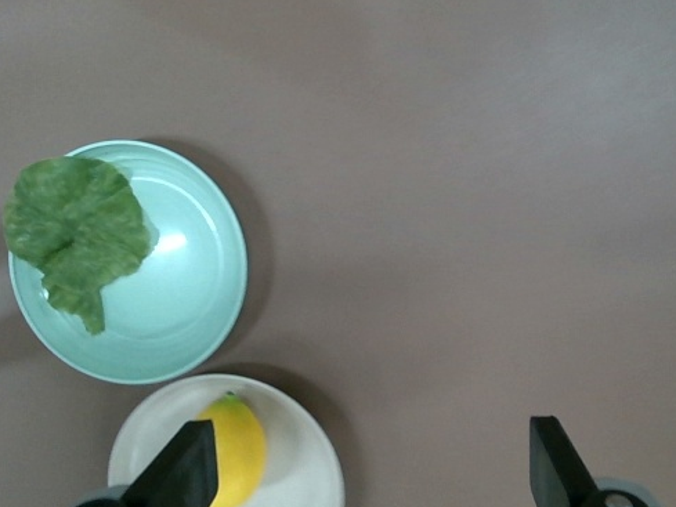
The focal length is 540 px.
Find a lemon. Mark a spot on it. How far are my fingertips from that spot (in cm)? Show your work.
Where the fingertips would meet: at (374, 426), depth ≈ 16.4 cm
Lemon: at (238, 430), depth ≈ 41.9 cm
Ahead = object depth - fingertip depth = 41.9 - 16.4 = 25.5 cm
Right of the fingertips ≈ -12.4 cm
Down from the fingertips ≈ 9.7 cm
Total distance = sqrt(ahead^2 + right^2 + down^2) = sqrt(25.5^2 + (-12.4)^2 + 9.7^2) = 30.0 cm
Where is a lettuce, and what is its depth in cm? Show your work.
Position in the image: (72, 212)
Edges: (10, 195), (136, 270)
Size in the image = sqrt((136 - 10)^2 + (270 - 195)^2) = 147 px
Physical size ≈ 11.2 cm
Distance from the camera = focal length * physical size / size in the image = 540 * 11.2 / 147 = 41.1 cm
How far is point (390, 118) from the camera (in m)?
0.417
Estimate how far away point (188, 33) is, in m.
0.424
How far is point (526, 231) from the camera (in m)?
0.417
